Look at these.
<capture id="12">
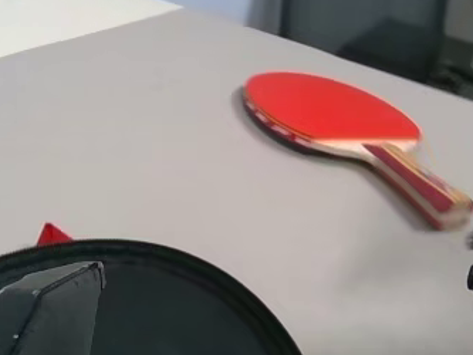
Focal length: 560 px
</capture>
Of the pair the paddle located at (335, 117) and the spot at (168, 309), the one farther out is the paddle located at (335, 117).
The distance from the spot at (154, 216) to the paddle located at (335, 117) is 20.9 cm.
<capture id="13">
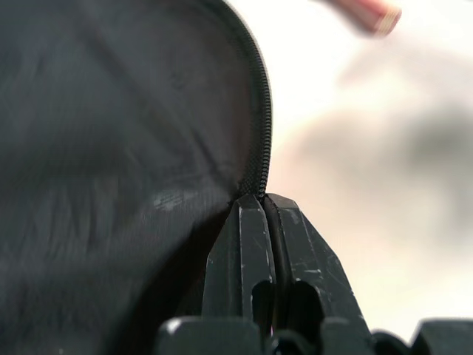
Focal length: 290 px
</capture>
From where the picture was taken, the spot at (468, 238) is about 15.7 cm away.
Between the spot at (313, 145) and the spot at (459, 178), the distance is 9.9 cm.
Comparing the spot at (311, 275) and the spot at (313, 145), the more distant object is the spot at (313, 145).
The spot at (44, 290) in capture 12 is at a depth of 7.9 cm.
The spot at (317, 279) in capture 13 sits 6.0 cm from the camera.
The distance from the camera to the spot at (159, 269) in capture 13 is 9.5 cm.
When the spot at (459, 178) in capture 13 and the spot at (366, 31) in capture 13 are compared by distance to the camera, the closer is the spot at (459, 178) in capture 13.
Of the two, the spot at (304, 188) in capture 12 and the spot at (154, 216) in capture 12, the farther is the spot at (304, 188) in capture 12.
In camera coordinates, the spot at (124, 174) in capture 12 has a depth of 36.8 cm.
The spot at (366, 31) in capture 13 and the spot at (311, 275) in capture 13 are 30.6 cm apart.
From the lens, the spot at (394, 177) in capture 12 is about 40.7 cm away.
